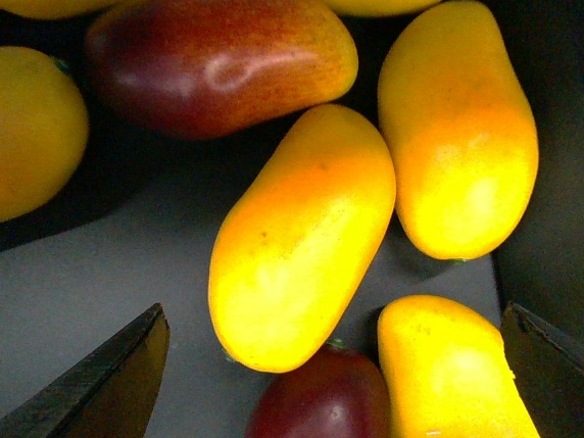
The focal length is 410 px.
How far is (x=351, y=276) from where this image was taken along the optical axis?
0.151 metres

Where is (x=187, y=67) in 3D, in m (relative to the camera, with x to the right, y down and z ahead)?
(-0.040, -0.058, 0.155)

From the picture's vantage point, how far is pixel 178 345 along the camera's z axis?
19.2 centimetres

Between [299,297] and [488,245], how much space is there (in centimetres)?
8.2

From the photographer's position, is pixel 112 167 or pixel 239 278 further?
pixel 112 167

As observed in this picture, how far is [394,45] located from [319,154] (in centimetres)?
7.4

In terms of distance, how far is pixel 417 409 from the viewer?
155mm

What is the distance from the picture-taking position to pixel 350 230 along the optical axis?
0.148 m

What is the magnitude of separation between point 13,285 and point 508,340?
0.677 ft

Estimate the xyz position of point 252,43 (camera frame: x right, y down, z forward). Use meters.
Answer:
(-0.015, -0.068, 0.158)

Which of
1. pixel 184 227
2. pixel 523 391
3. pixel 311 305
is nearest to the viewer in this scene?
pixel 523 391

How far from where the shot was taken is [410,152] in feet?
0.543

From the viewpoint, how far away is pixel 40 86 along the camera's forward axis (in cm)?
15.9

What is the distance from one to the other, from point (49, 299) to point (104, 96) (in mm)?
99

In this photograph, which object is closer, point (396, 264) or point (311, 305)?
point (311, 305)

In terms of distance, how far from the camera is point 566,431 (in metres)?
0.075

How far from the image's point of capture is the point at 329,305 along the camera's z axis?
0.482ft

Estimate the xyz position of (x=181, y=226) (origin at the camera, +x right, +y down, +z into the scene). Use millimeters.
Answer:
(-54, 4, 198)

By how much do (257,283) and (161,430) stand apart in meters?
0.102

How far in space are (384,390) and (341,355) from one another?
0.022 meters

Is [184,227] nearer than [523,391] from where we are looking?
No

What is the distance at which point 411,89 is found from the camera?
16.9 cm

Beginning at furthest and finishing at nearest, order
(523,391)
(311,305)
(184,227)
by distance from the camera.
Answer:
(184,227), (311,305), (523,391)
